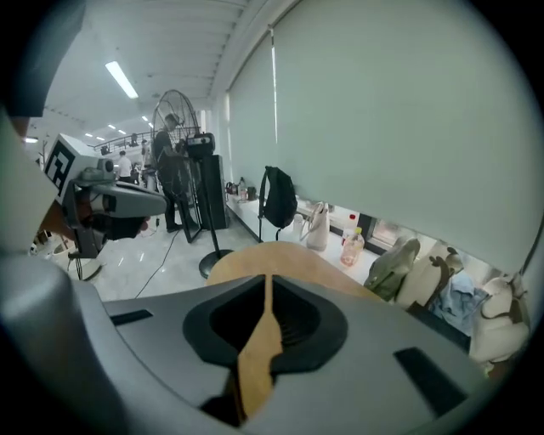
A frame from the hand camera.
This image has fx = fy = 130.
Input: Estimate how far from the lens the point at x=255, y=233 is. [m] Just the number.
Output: 1.551
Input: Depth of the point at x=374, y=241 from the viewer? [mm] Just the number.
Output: 668
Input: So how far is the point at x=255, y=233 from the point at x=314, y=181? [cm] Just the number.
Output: 96.0
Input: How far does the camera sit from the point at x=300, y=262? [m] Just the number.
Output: 0.558
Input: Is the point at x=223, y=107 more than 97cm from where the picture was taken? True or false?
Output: True.
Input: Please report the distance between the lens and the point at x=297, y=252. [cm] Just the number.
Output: 62.3
